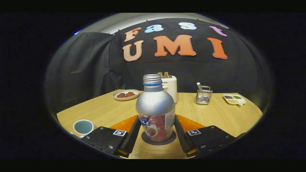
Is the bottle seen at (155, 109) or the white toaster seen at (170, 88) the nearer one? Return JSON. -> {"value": "bottle"}
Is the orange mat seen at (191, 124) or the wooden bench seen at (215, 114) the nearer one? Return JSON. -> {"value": "orange mat"}
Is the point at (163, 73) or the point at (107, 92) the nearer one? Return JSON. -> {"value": "point at (163, 73)"}
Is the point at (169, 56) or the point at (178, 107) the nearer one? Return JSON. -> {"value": "point at (178, 107)"}
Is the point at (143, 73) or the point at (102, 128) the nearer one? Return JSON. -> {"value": "point at (102, 128)"}
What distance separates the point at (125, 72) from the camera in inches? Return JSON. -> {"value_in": 33.5}
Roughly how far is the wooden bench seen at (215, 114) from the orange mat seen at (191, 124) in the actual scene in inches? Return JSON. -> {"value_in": 10.7}
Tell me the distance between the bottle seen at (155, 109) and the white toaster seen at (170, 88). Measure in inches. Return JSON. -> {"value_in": 11.8}
